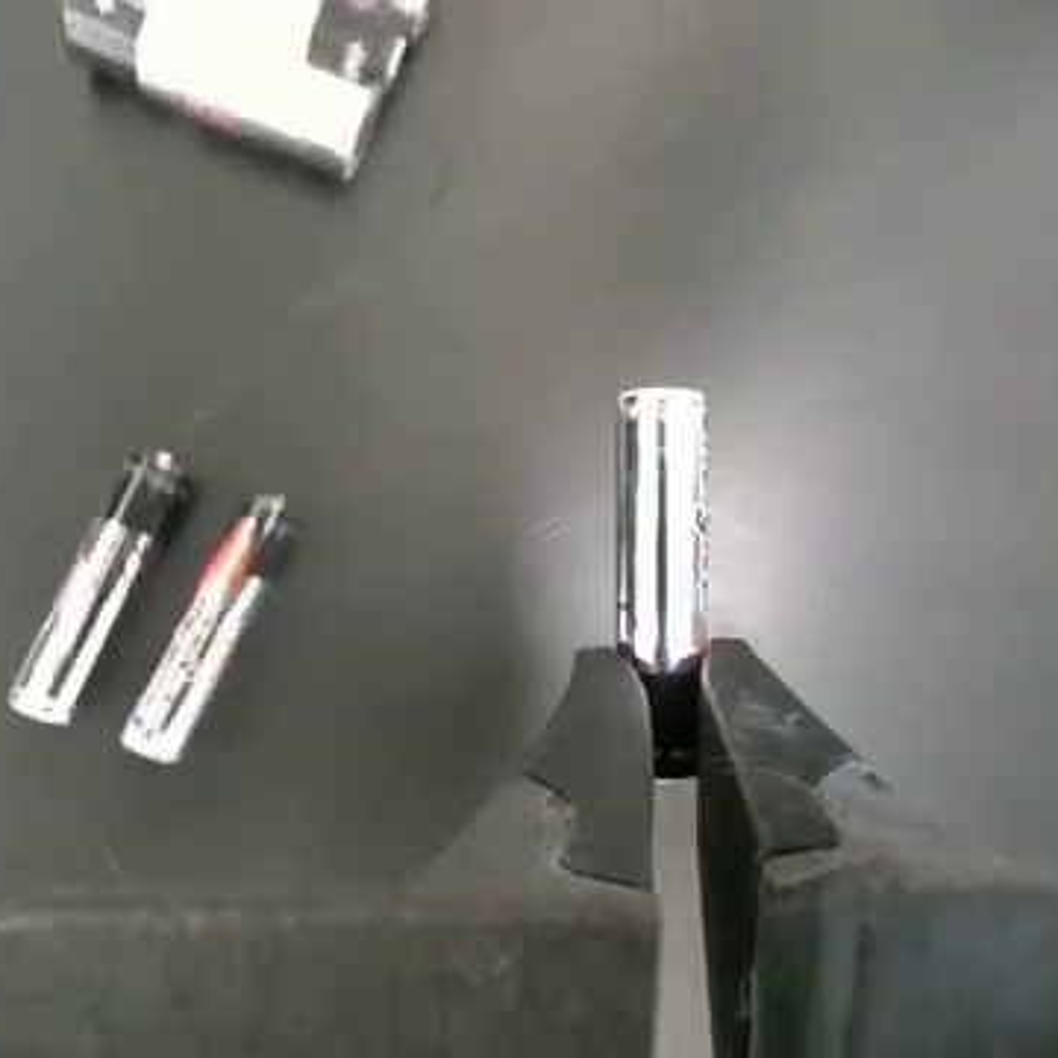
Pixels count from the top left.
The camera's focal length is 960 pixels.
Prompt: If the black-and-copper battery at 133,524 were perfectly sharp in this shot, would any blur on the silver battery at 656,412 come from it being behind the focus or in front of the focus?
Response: in front of the focus

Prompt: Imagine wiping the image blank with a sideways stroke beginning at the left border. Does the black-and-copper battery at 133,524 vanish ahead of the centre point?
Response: yes

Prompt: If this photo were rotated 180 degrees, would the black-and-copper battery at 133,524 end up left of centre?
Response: no

